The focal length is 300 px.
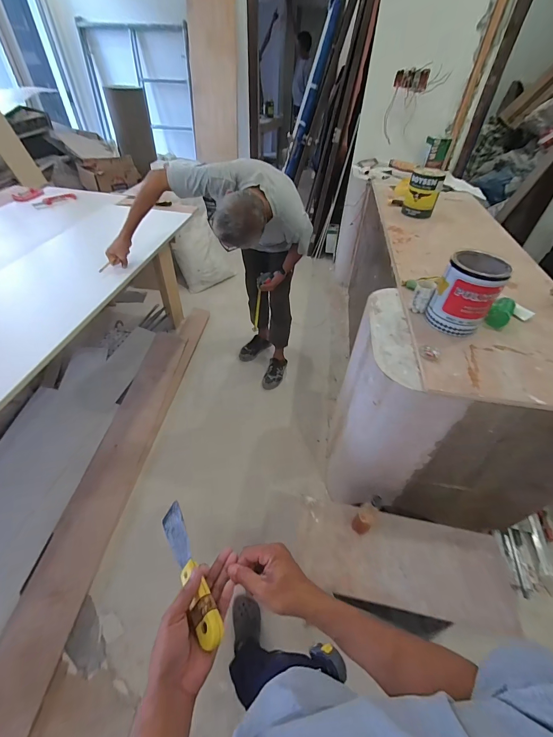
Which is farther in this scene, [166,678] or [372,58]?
[372,58]

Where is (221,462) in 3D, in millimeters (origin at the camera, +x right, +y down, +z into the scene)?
(-283, 481, 1557)

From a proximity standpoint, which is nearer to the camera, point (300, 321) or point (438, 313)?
point (438, 313)

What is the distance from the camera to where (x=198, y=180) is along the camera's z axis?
3.716 ft

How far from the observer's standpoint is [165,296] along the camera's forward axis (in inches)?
82.55

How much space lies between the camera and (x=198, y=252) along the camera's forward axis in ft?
7.956

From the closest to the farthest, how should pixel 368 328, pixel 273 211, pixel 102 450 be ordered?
1. pixel 368 328
2. pixel 273 211
3. pixel 102 450

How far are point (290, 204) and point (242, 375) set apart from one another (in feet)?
4.163

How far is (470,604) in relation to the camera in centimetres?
86.8

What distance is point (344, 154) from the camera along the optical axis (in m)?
2.390

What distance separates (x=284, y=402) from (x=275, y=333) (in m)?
0.437

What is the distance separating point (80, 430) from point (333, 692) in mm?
1676

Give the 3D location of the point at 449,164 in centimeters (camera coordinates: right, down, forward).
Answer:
(125.9, -148.8, 222.1)

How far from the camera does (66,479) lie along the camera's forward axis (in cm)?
154.8

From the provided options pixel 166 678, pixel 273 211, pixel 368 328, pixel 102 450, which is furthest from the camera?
pixel 102 450

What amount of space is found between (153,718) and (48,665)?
110.0cm

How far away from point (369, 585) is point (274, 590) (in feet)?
2.214

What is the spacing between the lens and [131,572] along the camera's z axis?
120.8 centimetres

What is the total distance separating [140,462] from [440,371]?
1389 millimetres

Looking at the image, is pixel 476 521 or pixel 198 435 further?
pixel 198 435

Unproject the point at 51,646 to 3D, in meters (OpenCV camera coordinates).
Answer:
(-0.751, 0.928, 1.018)

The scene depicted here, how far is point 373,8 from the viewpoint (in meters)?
1.813

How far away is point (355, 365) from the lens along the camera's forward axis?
1.133m
